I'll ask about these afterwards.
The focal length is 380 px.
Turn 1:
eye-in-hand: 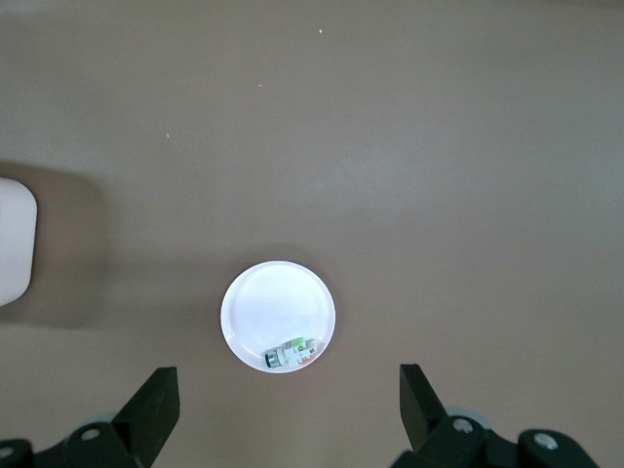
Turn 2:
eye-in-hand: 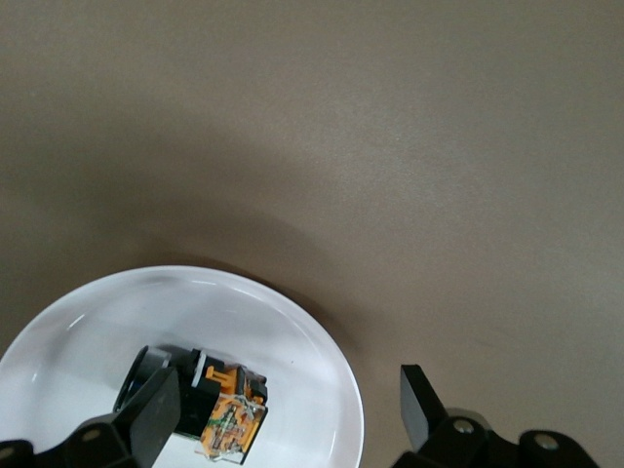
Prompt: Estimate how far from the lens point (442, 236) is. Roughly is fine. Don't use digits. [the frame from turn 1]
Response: sixty-three centimetres

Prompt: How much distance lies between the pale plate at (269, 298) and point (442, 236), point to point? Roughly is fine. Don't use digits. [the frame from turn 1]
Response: thirty centimetres

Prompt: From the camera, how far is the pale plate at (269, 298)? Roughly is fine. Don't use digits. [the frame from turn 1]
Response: sixty-two centimetres

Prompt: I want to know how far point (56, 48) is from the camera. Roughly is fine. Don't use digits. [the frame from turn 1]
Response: fifty-eight centimetres

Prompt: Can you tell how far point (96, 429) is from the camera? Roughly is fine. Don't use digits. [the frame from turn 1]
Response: ten centimetres

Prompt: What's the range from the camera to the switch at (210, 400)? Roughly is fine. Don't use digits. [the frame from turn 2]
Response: seventeen centimetres

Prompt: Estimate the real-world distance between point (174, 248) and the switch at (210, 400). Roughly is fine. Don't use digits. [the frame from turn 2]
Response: eight centimetres

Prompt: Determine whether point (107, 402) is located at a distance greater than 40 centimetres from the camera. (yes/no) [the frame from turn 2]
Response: no

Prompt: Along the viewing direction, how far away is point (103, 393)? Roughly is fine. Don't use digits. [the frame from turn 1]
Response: sixty-three centimetres

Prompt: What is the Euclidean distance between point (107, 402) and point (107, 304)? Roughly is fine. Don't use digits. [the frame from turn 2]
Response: six centimetres

